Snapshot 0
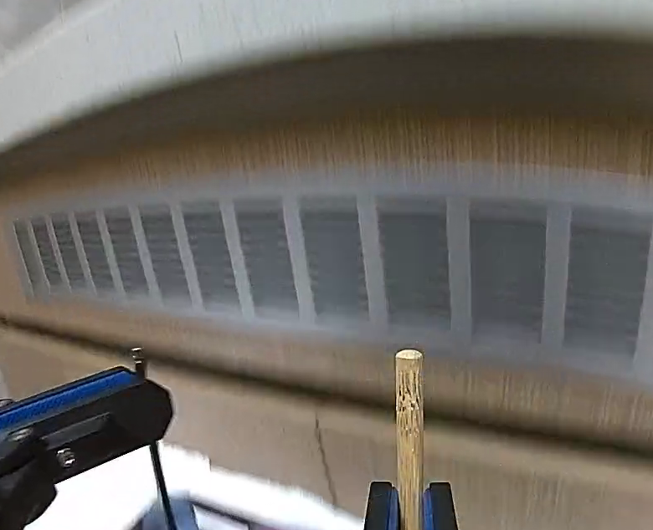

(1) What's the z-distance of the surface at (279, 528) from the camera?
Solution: roughly 192 millimeters
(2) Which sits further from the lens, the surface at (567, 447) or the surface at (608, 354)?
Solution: the surface at (567, 447)
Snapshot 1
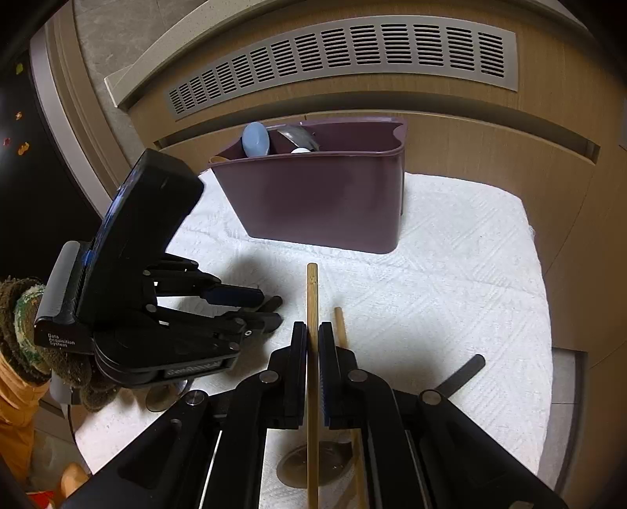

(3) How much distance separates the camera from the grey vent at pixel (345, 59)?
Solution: roughly 215 millimeters
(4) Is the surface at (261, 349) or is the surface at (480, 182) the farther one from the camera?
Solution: the surface at (480, 182)
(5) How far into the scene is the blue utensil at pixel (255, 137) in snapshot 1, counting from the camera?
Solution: roughly 234 millimeters
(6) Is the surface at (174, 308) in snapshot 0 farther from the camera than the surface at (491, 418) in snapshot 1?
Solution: yes
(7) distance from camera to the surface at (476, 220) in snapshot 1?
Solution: roughly 223 millimeters
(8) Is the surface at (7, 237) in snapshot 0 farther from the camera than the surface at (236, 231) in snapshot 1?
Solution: yes
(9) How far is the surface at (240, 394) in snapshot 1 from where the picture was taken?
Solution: roughly 69 millimeters
